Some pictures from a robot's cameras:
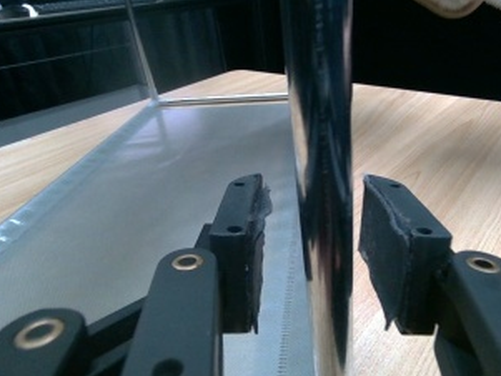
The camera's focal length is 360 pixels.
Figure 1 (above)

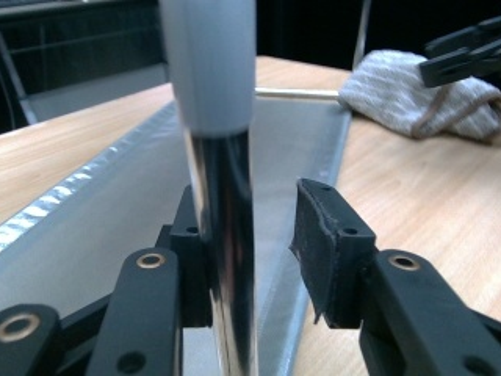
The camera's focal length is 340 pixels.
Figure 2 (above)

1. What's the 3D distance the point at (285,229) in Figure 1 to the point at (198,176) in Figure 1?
around 12.3 centimeters
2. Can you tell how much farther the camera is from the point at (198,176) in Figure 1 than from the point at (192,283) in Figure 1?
around 29.0 centimeters
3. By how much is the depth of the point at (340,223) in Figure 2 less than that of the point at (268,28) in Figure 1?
135.5 centimeters
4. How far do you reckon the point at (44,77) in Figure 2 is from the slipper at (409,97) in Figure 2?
around 176.4 centimeters
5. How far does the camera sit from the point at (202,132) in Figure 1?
around 46.1 centimeters
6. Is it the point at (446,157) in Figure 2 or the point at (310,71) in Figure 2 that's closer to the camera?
the point at (446,157) in Figure 2
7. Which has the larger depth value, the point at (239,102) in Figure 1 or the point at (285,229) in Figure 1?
the point at (239,102) in Figure 1
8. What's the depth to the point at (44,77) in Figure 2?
around 161.2 centimeters
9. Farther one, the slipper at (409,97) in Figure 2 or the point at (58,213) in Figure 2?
the slipper at (409,97) in Figure 2
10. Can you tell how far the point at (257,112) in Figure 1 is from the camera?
around 50.1 centimeters
